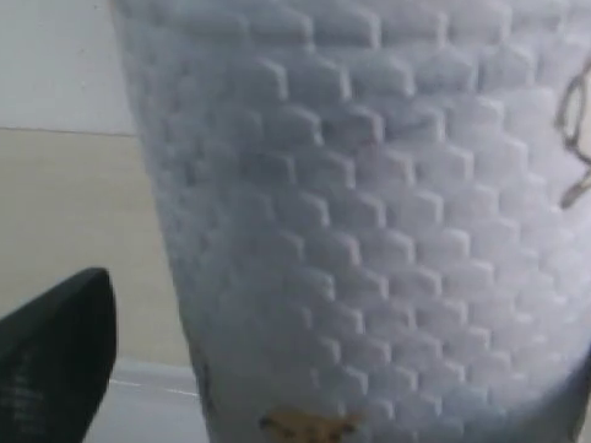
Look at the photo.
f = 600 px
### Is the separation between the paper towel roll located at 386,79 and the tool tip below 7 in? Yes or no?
yes

